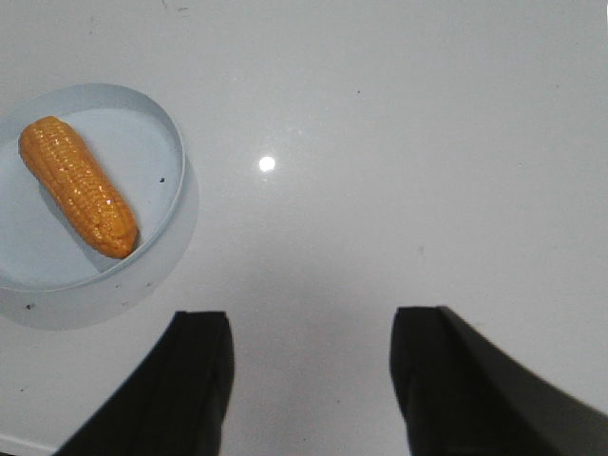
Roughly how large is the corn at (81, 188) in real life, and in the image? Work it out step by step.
True span ≈ 12.7 cm
Endpoints: (32, 123), (130, 251)
Span in pixels = sqrt((130 - 32)^2 + (251 - 123)^2) = 161 px
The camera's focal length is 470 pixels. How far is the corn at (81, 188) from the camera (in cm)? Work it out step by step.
Depth = focal length * true span / span in pixels = 470 * 12.7 / 161 = 37.1 cm
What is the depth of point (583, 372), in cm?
30.1
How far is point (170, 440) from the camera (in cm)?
7.2
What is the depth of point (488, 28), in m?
0.42
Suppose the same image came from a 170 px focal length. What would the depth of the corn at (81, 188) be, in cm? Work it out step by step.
Depth = focal length * true span / span in pixels = 170 * 12.7 / 161 = 13.4 cm
